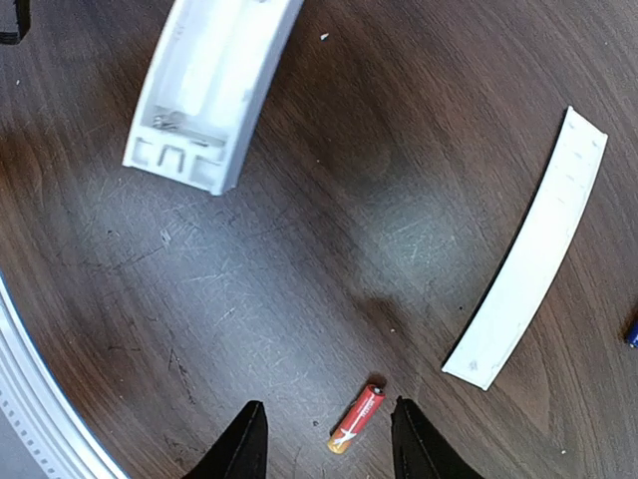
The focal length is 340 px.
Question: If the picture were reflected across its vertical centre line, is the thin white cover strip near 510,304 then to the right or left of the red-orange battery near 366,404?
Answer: Left

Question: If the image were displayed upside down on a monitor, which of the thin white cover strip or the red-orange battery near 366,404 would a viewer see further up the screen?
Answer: The red-orange battery

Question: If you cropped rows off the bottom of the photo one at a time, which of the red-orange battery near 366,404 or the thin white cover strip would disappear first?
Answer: The red-orange battery

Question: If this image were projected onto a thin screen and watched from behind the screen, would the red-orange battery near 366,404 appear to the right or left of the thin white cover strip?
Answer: Right

